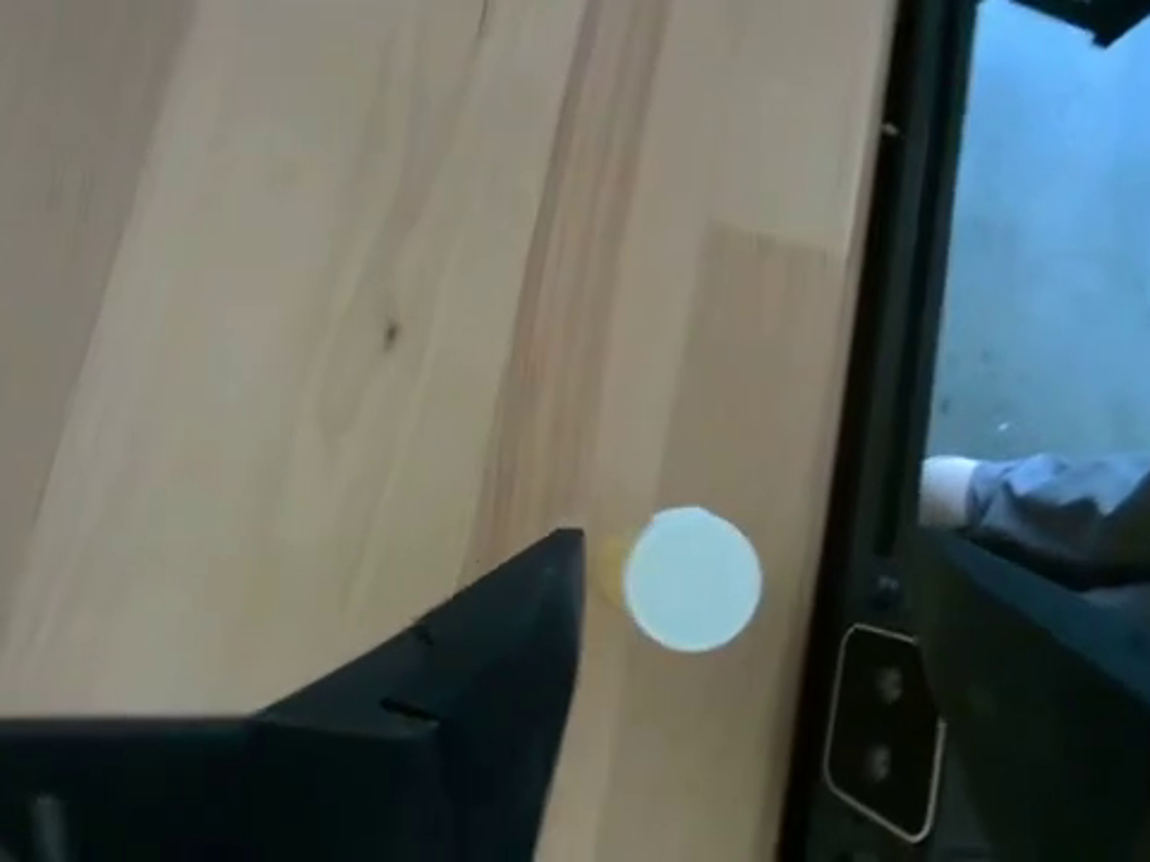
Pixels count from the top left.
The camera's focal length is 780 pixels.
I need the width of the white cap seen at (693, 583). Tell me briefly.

Maybe 27 mm.

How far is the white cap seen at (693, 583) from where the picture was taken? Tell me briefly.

153 mm or so.

